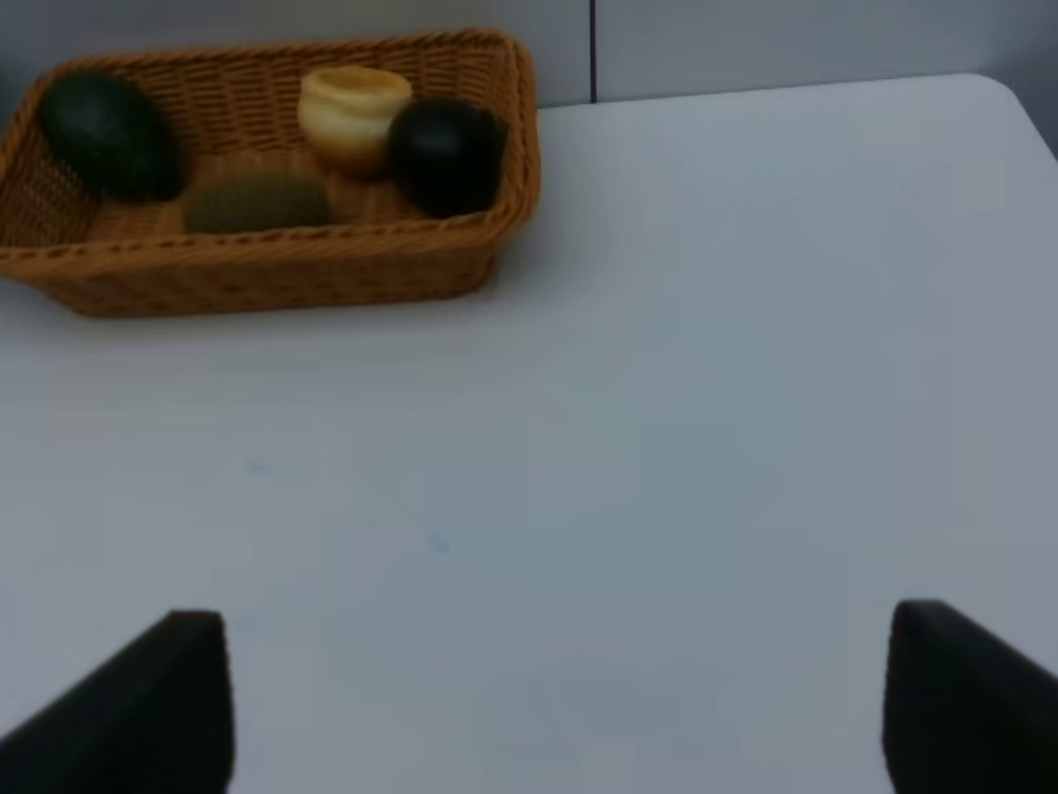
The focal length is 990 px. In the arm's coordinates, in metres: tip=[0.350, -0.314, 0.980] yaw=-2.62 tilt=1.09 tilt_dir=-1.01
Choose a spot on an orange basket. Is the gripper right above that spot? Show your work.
Orange basket: pixel (250, 263)
Spot straight below the gripper: below the image
Offset right in the image: about -0.155 m
Offset up in the image: about 0.316 m
Image right, in the arm's axes = (cos(yaw), sin(yaw)) = (cos(-2.62), sin(-2.62)) = (-0.867, -0.498)
Image up, in the arm's axes = (-sin(yaw), cos(yaw)) = (0.498, -0.867)
Move = offset right * image right + offset up * image up = -0.155 * (-0.867, -0.498) + 0.316 * (0.498, -0.867) = (0.292, -0.197) m
Goal = tip + move = (0.350, -0.314) + (0.292, -0.197) = (0.642, -0.511) m
Distance to move = sqrt(0.292^2 + (-0.197)^2) = 0.352 m
Lined up (within 0.02 m)? 0.352 >= 0.02, so no
